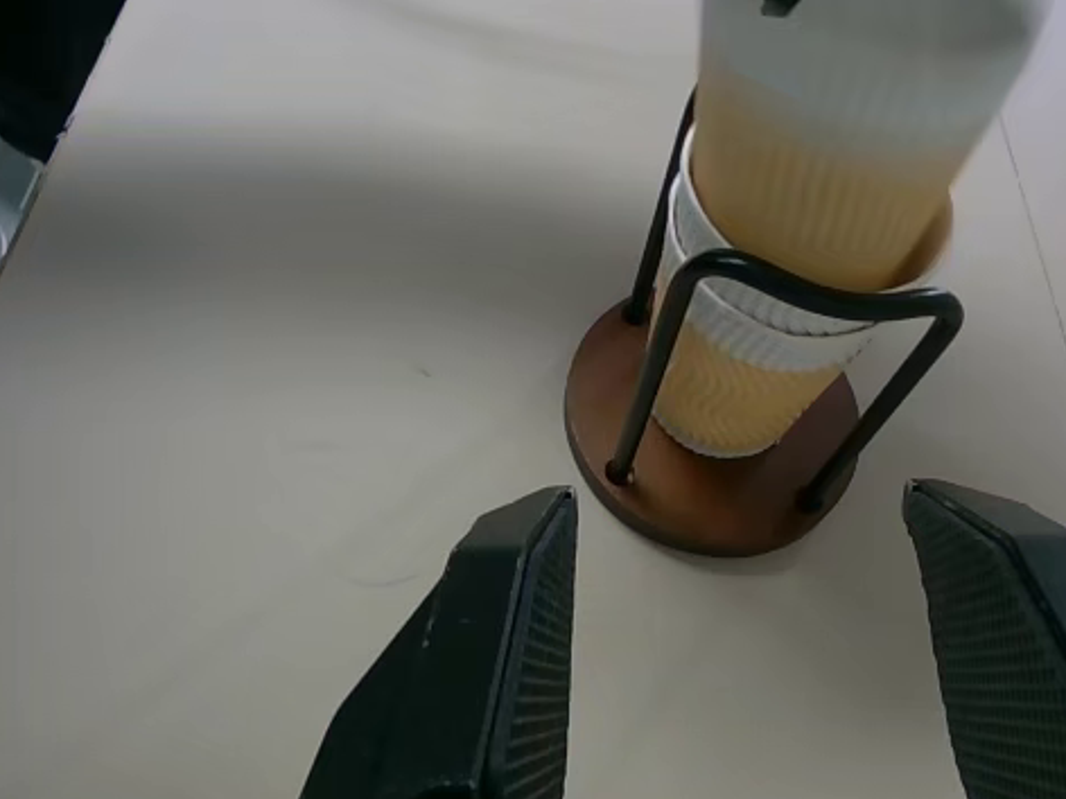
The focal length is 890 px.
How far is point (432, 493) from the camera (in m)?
0.29
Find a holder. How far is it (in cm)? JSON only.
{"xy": [689, 502], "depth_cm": 28.9}
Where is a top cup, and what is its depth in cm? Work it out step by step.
Position in the image: (845, 107)
Edges: (698, 86), (1000, 103)
Apparent size = √((1000 - 698)² + (103 - 86)²) = 302 px
True size ≈ 6.3 cm
Distance = focal length · true size / apparent size = 890 · 6.3 / 302 = 18.6 cm
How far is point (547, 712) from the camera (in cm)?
7.6
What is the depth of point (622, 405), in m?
0.30
